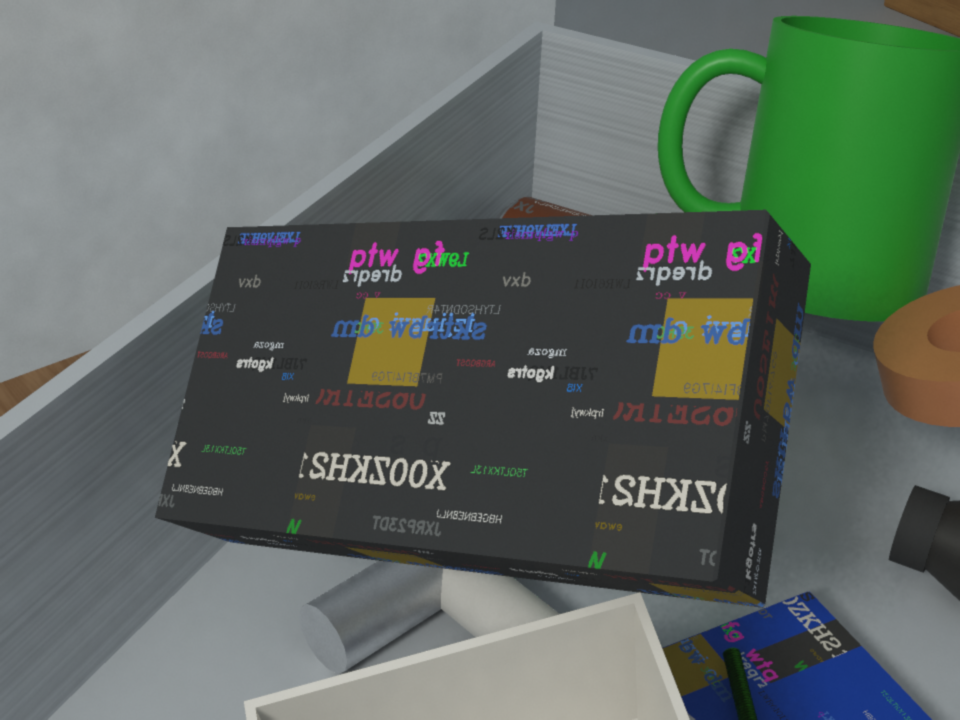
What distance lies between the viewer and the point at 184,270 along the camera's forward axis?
2.845 feet

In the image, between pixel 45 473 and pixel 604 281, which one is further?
pixel 45 473

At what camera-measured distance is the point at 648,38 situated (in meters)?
2.786

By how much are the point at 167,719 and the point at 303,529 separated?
0.128 meters

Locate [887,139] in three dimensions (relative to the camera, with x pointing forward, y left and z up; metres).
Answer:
(0.512, -0.148, 0.080)

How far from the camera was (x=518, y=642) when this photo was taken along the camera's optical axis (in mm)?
364

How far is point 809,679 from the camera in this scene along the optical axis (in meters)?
0.469

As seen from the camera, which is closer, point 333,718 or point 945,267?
point 333,718

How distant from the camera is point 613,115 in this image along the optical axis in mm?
661

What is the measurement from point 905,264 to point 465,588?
206mm

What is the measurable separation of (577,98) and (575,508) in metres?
0.359

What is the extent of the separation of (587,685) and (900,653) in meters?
0.169

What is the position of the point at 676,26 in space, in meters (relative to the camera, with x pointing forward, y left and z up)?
(2.840, -0.395, 0.671)

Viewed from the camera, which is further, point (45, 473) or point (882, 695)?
point (882, 695)

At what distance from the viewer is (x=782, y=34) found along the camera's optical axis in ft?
1.730

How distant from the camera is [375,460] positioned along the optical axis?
38.0cm

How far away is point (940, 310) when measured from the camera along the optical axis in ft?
1.738
